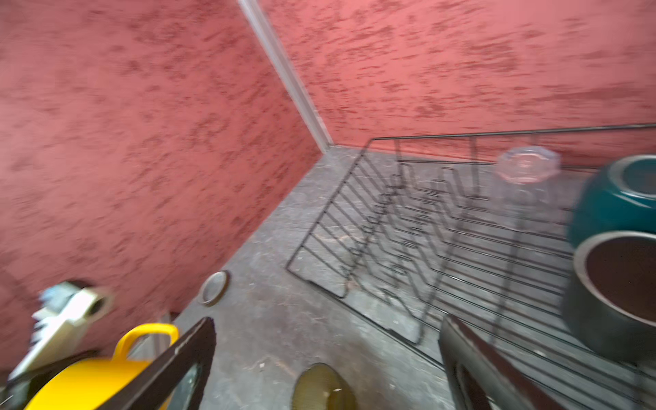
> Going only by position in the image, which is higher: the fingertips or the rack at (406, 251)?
the rack at (406, 251)
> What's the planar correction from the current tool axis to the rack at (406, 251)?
right by 16.0 cm / down by 19.1 cm
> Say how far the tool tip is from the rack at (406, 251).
37.8 cm
